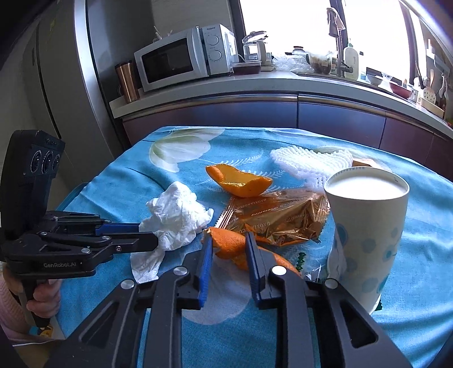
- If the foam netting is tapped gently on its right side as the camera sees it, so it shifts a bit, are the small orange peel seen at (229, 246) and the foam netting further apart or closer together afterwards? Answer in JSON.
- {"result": "closer together"}
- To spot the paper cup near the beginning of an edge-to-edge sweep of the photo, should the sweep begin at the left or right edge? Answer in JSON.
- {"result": "right"}
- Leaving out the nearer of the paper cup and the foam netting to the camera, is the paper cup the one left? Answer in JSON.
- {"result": "no"}
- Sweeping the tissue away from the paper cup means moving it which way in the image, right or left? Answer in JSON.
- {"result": "left"}
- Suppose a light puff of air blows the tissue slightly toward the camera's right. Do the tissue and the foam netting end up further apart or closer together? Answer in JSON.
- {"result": "closer together"}
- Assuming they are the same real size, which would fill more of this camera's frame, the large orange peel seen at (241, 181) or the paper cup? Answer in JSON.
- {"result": "the paper cup"}
